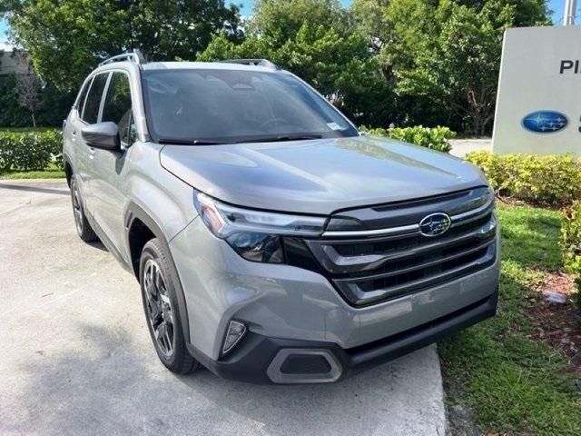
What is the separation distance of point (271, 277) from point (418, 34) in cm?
2405

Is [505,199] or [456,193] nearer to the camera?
[456,193]

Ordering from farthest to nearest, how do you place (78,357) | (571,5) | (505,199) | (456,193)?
1. (571,5)
2. (505,199)
3. (78,357)
4. (456,193)

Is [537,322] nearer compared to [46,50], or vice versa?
[537,322]

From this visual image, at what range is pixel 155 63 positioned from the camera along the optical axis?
3.66 m

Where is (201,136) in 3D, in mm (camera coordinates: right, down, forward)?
(-540, -496, 3020)

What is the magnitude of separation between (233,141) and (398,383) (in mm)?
1707

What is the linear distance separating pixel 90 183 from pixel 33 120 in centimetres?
3767

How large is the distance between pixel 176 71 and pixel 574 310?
3.32 metres

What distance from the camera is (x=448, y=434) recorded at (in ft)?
7.85

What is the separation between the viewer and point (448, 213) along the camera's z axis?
232cm

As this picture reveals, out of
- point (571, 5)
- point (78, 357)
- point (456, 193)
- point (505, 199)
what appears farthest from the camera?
point (571, 5)

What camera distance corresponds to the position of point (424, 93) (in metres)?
22.8

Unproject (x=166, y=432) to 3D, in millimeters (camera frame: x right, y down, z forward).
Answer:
(-610, 1056, 2434)

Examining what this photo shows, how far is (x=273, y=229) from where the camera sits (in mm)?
2105

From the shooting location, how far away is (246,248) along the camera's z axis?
83.4 inches

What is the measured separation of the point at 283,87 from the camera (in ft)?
12.7

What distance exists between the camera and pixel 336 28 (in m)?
28.6

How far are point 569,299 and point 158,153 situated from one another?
3.12 m

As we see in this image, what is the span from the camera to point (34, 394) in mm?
2750

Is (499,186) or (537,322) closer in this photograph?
(537,322)

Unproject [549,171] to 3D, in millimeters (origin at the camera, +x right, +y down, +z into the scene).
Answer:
(3265, -589, 6230)

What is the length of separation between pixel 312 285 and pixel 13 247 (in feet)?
14.6
